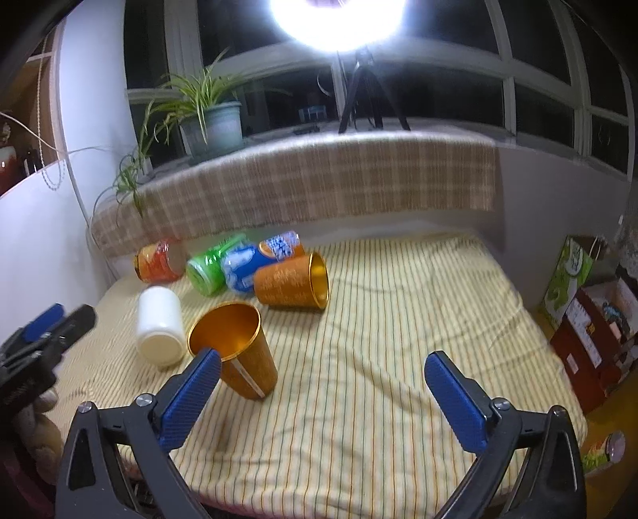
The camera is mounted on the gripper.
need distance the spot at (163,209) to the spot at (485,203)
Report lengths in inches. My estimate is 24.3 in.
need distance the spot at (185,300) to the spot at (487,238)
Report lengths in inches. My estimate is 23.6 in.
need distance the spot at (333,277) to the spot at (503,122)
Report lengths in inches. My estimate is 52.6 in.
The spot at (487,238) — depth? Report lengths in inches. The camera is 16.6 in from the spot at (487,238).
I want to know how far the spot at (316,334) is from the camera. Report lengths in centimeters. Looks like 29.0 cm.
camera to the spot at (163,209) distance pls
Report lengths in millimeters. Approximately 414 mm.
